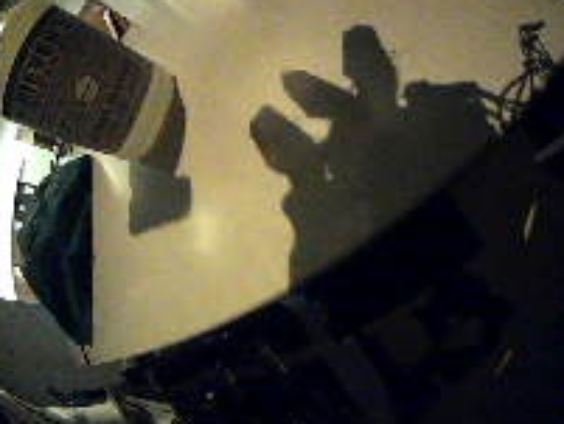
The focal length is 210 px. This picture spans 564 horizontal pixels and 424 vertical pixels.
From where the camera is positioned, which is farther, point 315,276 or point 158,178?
point 158,178

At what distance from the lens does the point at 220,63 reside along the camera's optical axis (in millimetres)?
111

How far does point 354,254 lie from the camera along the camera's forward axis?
0.068 meters

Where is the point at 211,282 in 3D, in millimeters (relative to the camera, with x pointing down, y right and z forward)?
(33, -33, 97)

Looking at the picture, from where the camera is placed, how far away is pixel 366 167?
0.065 metres

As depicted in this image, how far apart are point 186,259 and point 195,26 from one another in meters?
0.203

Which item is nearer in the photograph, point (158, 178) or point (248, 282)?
point (248, 282)

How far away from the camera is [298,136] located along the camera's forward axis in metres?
0.079

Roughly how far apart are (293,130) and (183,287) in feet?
0.321

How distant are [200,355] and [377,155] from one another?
13.9cm

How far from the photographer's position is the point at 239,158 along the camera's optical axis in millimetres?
93

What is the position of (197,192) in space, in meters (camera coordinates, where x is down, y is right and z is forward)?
(-0.009, -0.044, 0.106)

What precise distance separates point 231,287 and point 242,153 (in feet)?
0.196

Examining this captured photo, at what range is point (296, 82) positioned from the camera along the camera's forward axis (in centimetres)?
8.1

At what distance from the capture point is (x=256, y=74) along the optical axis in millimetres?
94

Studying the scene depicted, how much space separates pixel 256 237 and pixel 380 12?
11.6 centimetres

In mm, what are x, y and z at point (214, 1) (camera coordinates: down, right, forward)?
(-200, -76, 139)

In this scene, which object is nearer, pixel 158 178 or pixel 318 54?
pixel 318 54

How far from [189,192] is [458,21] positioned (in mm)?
155

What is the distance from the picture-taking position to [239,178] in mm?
92

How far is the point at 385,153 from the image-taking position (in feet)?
0.202
